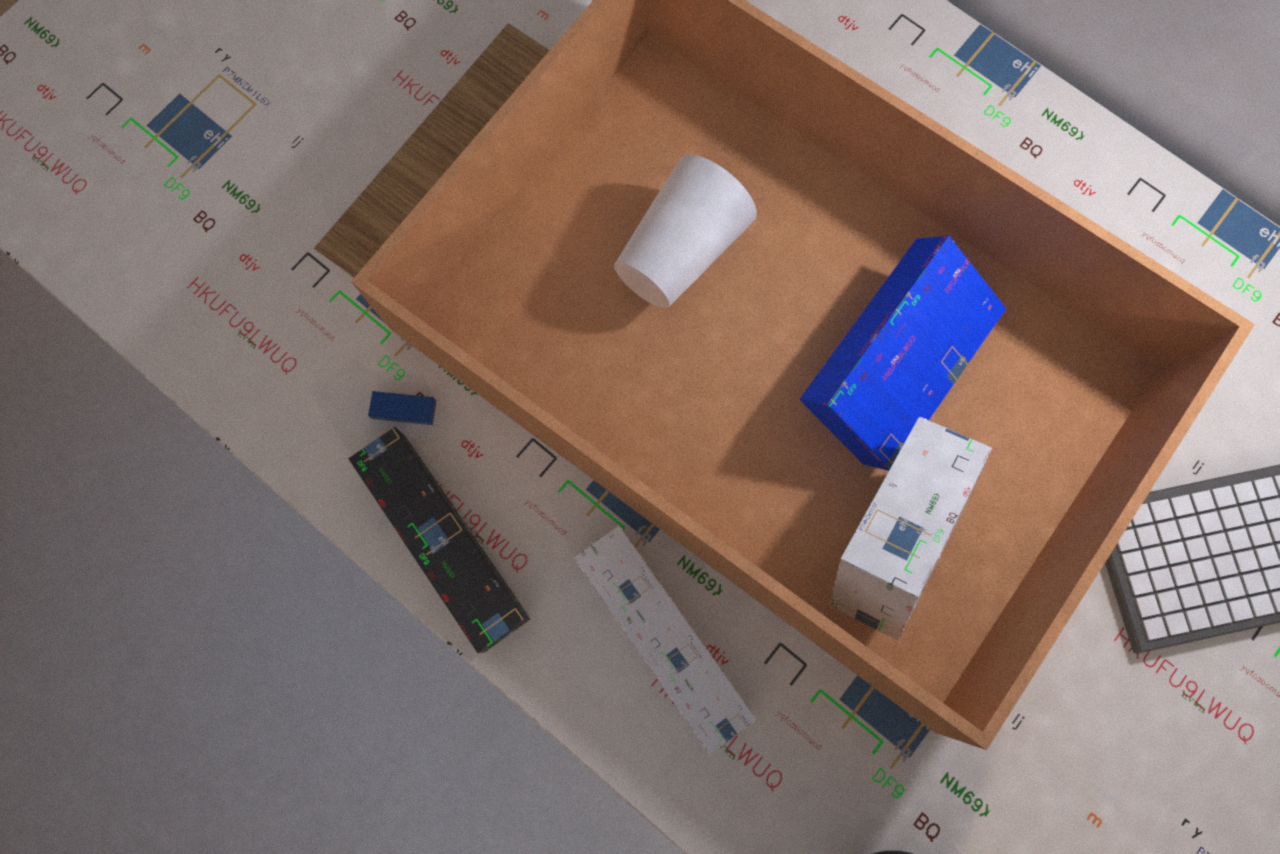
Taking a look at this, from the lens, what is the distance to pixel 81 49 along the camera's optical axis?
928mm

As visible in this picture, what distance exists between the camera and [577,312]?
2.826ft

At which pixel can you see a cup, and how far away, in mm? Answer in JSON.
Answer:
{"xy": [684, 230], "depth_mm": 794}

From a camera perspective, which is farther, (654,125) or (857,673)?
(654,125)

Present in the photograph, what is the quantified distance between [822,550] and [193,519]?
1.384 meters

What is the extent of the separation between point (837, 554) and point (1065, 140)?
468mm

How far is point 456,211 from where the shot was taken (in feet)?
2.645

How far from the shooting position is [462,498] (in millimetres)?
827

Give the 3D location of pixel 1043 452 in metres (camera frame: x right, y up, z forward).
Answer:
(0.362, -0.023, 0.830)

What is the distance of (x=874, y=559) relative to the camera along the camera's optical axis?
687 mm

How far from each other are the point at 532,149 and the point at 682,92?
0.166m

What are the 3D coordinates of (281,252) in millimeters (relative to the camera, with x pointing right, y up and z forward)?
(-341, 166, 879)

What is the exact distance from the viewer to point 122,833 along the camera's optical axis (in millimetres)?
1636

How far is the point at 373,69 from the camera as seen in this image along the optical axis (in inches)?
36.27

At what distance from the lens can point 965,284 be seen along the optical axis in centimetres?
80.1

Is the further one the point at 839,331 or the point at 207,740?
the point at 207,740

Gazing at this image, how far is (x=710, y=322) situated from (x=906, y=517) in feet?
0.869
